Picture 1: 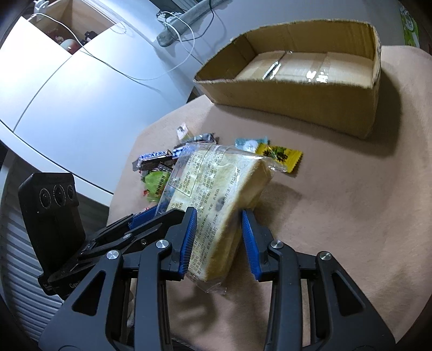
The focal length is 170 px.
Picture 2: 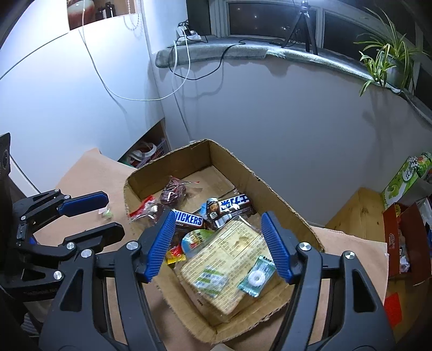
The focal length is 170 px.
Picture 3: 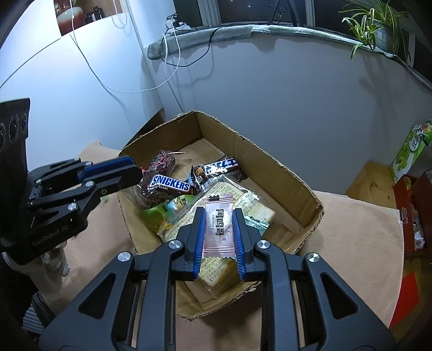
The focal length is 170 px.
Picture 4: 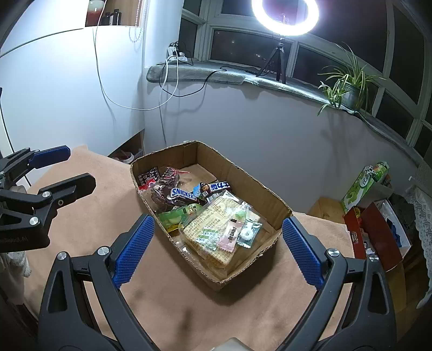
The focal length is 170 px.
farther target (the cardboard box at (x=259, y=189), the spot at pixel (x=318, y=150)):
the spot at pixel (x=318, y=150)
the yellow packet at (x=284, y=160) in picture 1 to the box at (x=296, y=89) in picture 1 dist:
6.8 centimeters
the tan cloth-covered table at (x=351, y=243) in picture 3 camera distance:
14.8 centimeters
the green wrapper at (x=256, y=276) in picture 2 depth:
14.9 centimeters
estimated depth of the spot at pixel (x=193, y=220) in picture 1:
10.7 centimeters
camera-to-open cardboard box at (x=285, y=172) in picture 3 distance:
16.9 centimeters
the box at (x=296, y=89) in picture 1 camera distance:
11.5 centimeters
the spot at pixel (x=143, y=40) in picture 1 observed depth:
51.0 centimeters
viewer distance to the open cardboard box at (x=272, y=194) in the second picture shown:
20.4 centimeters
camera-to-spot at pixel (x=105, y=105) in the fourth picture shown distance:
49.0 centimeters
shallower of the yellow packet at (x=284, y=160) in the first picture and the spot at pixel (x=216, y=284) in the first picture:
the spot at pixel (x=216, y=284) in the first picture
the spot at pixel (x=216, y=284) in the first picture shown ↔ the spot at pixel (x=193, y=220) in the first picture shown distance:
5.8 centimeters
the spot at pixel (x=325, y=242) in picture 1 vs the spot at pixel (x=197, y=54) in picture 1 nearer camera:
the spot at pixel (x=325, y=242) in picture 1
